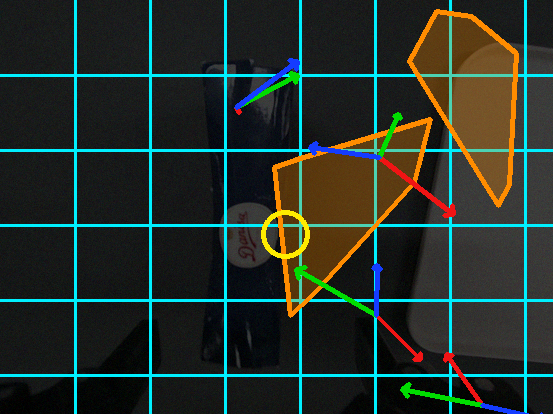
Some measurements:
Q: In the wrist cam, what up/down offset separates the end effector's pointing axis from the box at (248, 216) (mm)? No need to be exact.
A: Up by 52 mm.
